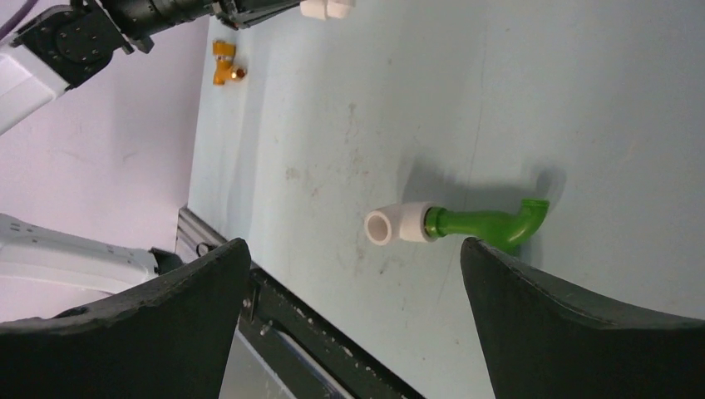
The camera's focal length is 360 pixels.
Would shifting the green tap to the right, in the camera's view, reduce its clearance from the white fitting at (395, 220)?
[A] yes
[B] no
[B] no
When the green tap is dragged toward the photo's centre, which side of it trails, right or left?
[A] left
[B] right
[B] right
